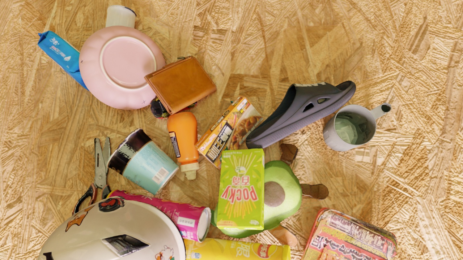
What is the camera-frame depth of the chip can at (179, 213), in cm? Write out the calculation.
Opposite edges: (107, 197), (211, 218)
True size parallel to the image plane ≈ 21.5 cm
Size in pixels = sqrt((211 - 107)^2 + (218 - 197)^2) = 106 px
Focal length ≈ 330 px
Depth = focal length * true size / size in pixels = 330 * 21.5 / 106 = 66.9 cm
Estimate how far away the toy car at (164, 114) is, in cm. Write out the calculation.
Opposite edges: (151, 101), (194, 106)
True size parallel to the image plane ≈ 9.8 cm
Size in pixels = sqrt((194 - 151)^2 + (106 - 101)^2) = 43 px
Depth = focal length * true size / size in pixels = 330 * 9.8 / 43 = 75.2 cm
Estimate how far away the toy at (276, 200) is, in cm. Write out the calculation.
Opposite edges: (295, 145), (233, 238)
True size parallel to the image plane ≈ 23.0 cm
Size in pixels = sqrt((295 - 233)^2 + (238 - 145)^2) = 112 px
Depth = focal length * true size / size in pixels = 330 * 23.0 / 112 = 67.8 cm
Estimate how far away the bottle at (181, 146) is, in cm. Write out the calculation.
Opposite edges: (184, 111), (188, 180)
True size parallel to the image plane ≈ 15.1 cm
Size in pixels = sqrt((188 - 184)^2 + (180 - 111)^2) = 69 px
Depth = focal length * true size / size in pixels = 330 * 15.1 / 69 = 72.2 cm
